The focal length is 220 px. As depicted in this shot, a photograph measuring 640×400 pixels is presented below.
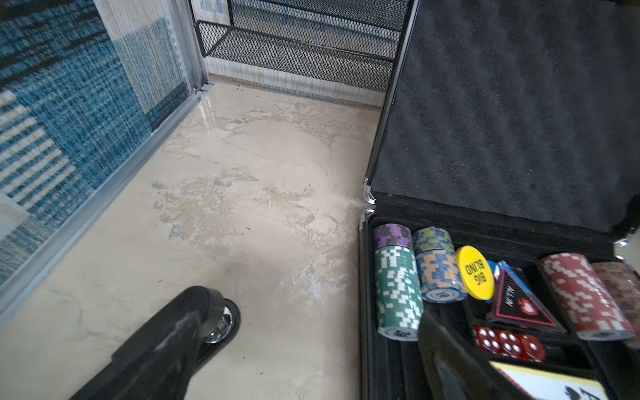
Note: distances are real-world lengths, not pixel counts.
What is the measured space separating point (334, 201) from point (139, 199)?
0.242 meters

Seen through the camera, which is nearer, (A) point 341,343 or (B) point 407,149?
(A) point 341,343

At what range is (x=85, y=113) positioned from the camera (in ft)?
0.959

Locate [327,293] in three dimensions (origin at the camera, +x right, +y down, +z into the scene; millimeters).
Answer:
(18, 94, 226)

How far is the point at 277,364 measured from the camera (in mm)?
187

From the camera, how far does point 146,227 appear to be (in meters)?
0.250

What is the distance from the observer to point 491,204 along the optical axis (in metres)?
0.259

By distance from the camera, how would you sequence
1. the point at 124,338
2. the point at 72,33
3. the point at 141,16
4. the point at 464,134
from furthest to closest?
the point at 141,16 > the point at 72,33 > the point at 464,134 > the point at 124,338

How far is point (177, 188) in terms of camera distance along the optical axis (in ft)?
0.934

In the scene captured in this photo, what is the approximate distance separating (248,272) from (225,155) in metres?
0.170

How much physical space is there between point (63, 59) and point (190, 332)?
0.355 metres

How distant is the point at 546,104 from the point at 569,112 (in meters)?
0.024

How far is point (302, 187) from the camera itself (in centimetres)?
31.1

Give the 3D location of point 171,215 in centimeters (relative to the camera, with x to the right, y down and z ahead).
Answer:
(-16.1, 2.3, 26.2)

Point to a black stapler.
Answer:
(222,324)

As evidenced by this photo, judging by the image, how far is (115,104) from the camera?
32.9 cm

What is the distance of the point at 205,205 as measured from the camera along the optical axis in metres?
0.273

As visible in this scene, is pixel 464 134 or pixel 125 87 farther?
pixel 125 87
